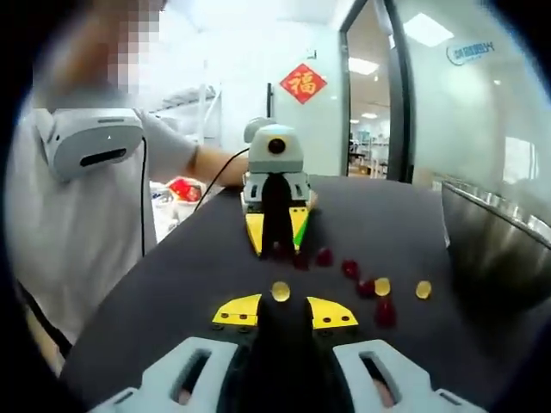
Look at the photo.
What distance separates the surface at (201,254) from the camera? 0.17 m
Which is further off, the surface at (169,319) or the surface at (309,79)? the surface at (309,79)
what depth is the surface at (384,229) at 0.23 m
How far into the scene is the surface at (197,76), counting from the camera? 1.49 m
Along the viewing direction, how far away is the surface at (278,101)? 1.60 m
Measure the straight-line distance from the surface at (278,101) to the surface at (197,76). 1.05 m
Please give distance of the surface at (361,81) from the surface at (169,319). 2.05 m
